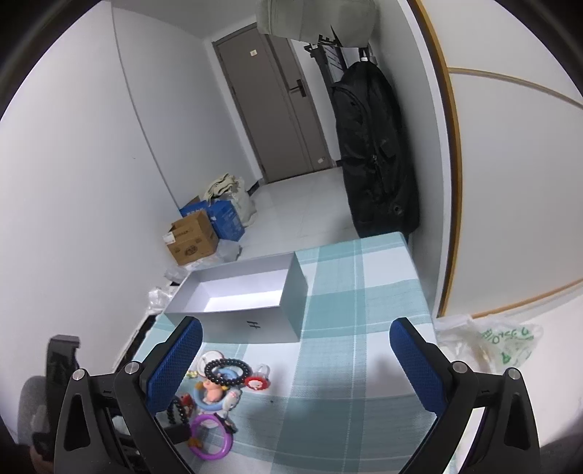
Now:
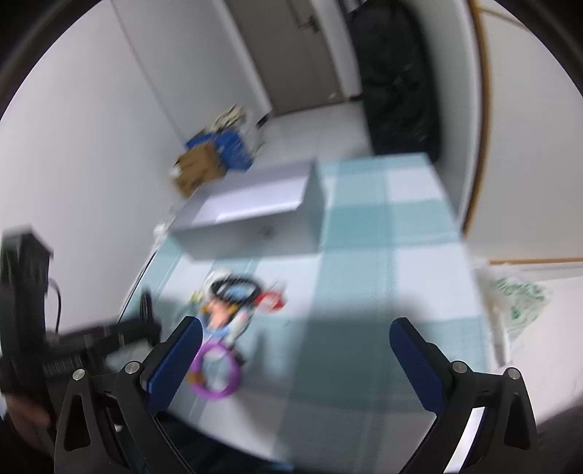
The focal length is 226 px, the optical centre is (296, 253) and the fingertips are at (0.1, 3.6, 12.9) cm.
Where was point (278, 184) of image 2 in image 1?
[262, 273]
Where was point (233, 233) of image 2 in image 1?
[222, 321]
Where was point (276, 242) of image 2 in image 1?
[261, 330]
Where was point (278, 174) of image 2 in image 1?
[263, 264]
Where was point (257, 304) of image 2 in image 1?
[245, 385]
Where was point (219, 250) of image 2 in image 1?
[211, 333]
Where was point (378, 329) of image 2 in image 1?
[351, 404]
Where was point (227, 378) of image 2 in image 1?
[221, 444]
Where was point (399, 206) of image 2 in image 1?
[374, 290]
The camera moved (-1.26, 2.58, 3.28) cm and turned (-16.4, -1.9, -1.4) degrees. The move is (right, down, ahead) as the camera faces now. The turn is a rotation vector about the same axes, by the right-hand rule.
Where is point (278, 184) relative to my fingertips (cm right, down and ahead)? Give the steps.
In image 1: (262, 273)
Lens distortion: too large to triangulate
Depth: about 28.3 cm
Right of the camera: about -2.4 cm
Down from the camera: about -8.9 cm
Offset = (right, down, depth) - fingertips = (-2.4, -8.9, 28.3) - (0.1, 3.6, 12.9) = (-2.5, -12.5, 15.4) cm
Between the fingers? no
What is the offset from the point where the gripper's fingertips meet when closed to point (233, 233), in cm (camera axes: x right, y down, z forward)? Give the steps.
In image 1: (222, 321)
Lens distortion: too large to triangulate
Depth: about 22.8 cm
Right of the camera: about -6.6 cm
Down from the camera: about -2.0 cm
Offset = (right, down, depth) - fingertips = (-6.6, -2.0, 22.8) - (0.1, 3.6, 12.9) = (-6.7, -5.6, 9.9) cm
Between the fingers? no
